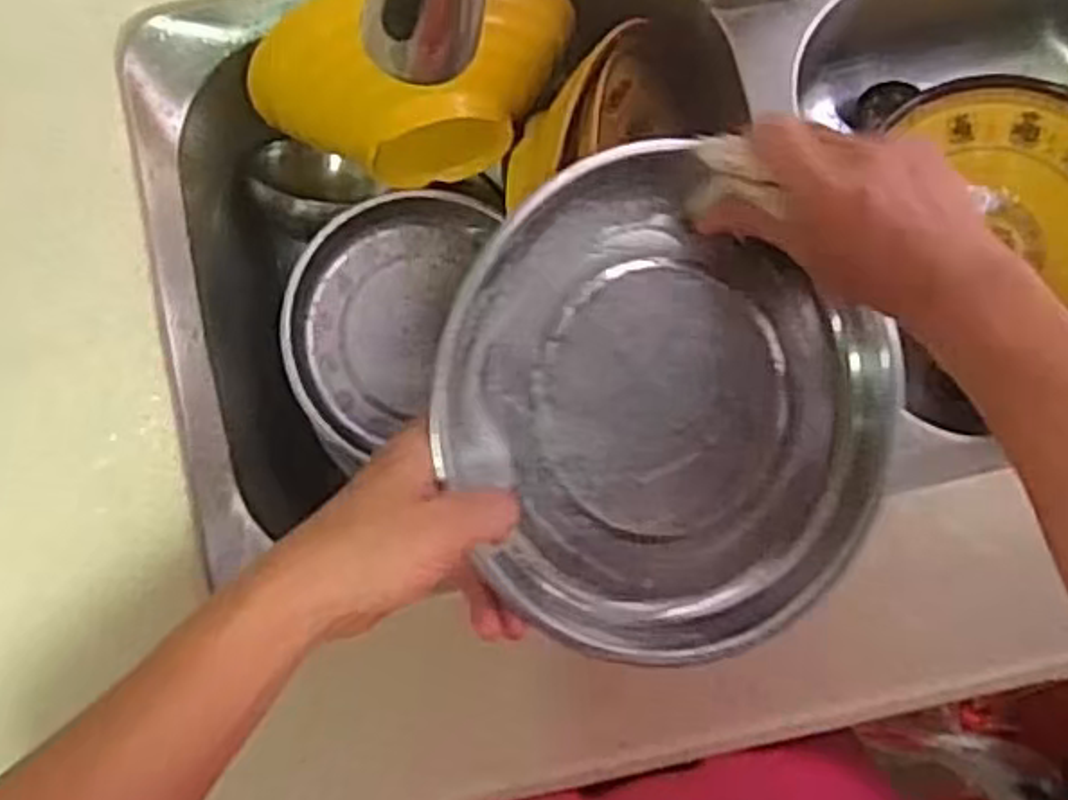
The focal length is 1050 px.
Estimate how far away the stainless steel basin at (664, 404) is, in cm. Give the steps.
Edge pixels: (664, 139), (664, 665)
True size ≈ 26.1 cm
Apparent size = 665 - 139 = 526 px
Distance = focal length × true size / apparent size = 1050 × 26.1 / 526 = 52.1 cm
